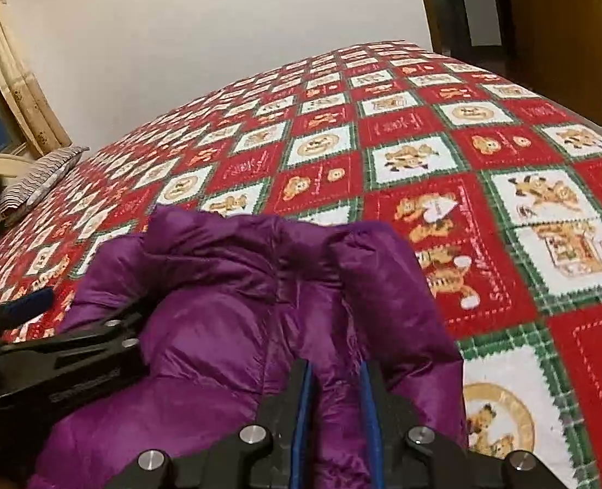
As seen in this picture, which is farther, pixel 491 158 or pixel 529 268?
pixel 491 158

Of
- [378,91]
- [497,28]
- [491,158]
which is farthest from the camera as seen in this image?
[497,28]

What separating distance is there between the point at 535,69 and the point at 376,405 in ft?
9.248

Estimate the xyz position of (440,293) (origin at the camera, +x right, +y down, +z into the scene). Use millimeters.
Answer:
(78, 27, 175)

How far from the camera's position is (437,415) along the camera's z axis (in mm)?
89

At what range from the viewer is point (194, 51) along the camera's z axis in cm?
178.2

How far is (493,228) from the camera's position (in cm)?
19.8

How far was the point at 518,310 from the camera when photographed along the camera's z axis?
0.147m

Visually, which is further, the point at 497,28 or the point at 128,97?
the point at 497,28

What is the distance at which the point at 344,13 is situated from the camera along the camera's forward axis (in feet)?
5.656

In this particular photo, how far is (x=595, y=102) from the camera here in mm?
1334

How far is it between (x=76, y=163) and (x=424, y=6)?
2.231 m

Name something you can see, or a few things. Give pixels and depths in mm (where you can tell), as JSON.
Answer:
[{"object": "wooden door", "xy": [556, 11]}, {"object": "bedspread", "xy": [550, 213], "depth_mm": 187}, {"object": "jacket", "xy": [234, 344]}]

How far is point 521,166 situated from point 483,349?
186 mm

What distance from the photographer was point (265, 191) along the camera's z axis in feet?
1.131

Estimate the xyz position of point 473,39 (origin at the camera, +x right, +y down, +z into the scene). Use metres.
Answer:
(1.862, -2.436, 2.965)

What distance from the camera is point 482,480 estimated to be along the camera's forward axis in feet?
0.175

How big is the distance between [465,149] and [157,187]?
0.422 meters
